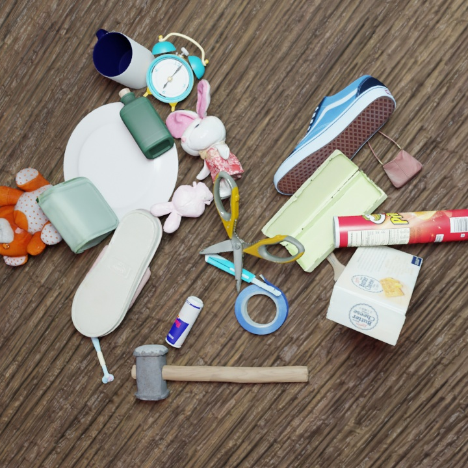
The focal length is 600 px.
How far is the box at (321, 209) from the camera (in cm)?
100.1
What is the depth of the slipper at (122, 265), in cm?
111.6
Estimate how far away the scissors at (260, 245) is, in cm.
100.2
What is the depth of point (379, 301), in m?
0.878
